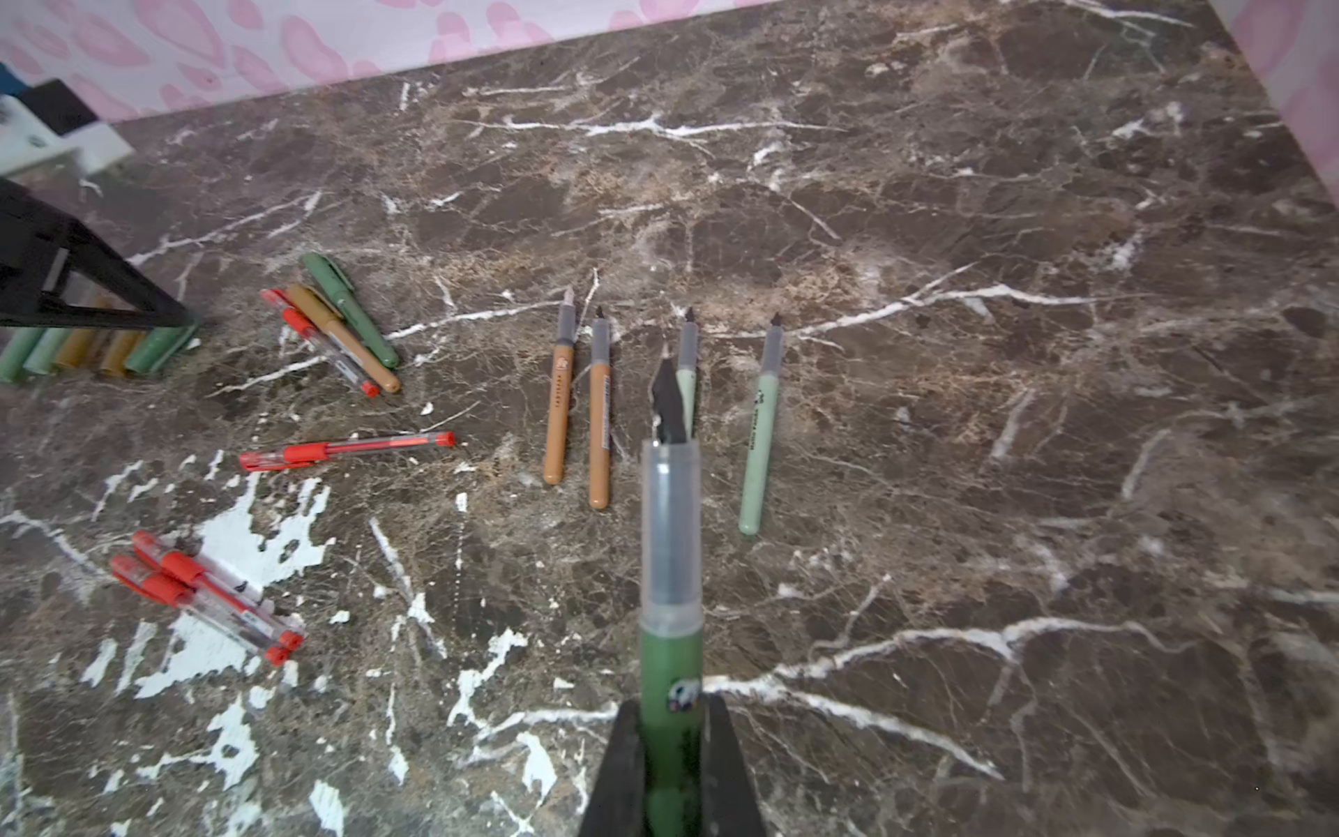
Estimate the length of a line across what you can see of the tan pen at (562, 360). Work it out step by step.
Real size ≈ 12.3 cm
Edges: (551, 484), (570, 287)
Size in the image = √((570 − 551)² + (484 − 287)²) = 198 px
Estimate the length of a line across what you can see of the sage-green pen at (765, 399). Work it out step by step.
Real size ≈ 12.2 cm
Edges: (747, 535), (778, 313)
Size in the image = √((778 − 747)² + (535 − 313)²) = 224 px
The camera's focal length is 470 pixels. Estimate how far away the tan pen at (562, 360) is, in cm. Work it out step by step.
Depth = focal length × real size ÷ size in the image = 470 × 12.3 ÷ 198 = 29.2 cm
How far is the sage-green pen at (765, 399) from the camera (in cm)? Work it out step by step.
Depth = focal length × real size ÷ size in the image = 470 × 12.2 ÷ 224 = 25.6 cm
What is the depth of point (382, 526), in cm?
27.9
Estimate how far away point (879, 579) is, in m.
0.221
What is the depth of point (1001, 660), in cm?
20.2
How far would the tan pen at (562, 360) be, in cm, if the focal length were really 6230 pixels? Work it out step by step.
Depth = focal length × real size ÷ size in the image = 6230 × 12.3 ÷ 198 = 387.0 cm
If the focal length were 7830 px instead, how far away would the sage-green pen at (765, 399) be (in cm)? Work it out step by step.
Depth = focal length × real size ÷ size in the image = 7830 × 12.2 ÷ 224 = 426.5 cm
